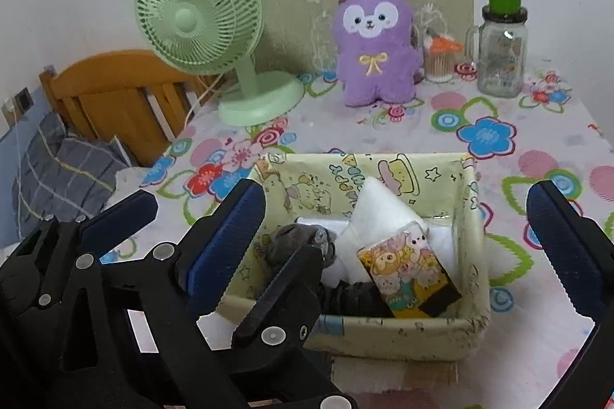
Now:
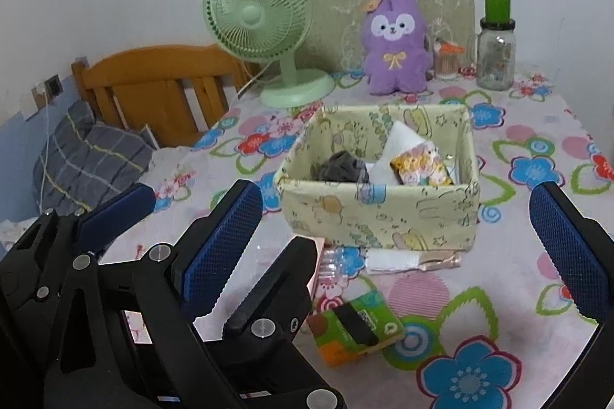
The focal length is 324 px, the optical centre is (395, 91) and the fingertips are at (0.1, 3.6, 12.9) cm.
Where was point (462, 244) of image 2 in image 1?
[460, 355]
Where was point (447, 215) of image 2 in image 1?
[439, 344]
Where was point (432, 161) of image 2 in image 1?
[417, 255]
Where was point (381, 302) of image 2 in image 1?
out of view
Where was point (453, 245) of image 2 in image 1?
[448, 357]
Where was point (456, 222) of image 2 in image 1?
[452, 347]
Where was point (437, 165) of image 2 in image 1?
[425, 260]
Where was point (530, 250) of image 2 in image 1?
[550, 351]
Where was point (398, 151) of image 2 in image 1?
[370, 233]
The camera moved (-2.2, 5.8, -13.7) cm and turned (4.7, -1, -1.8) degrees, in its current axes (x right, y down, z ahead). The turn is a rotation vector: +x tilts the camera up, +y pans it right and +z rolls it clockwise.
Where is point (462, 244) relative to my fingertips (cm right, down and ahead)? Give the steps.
Same point in image 1: (460, 355)
Lens distortion: too large to triangulate
Depth ≈ 29.5 cm
Right of the camera ≈ 6.7 cm
Down from the camera ≈ 15.4 cm
Offset = (right, down, depth) - fingertips = (6.7, 15.4, 29.5) - (0.1, 3.6, 12.9) = (6.6, 11.8, 16.6) cm
Between the fingers? no
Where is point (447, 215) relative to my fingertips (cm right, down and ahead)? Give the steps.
Same point in image 1: (439, 344)
Lens distortion: too large to triangulate
Depth ≈ 27.7 cm
Right of the camera ≈ 4.8 cm
Down from the camera ≈ 11.4 cm
Offset = (right, down, depth) - fingertips = (4.8, 11.4, 27.7) - (0.1, 3.6, 12.9) = (4.7, 7.8, 14.8) cm
Between the fingers? no
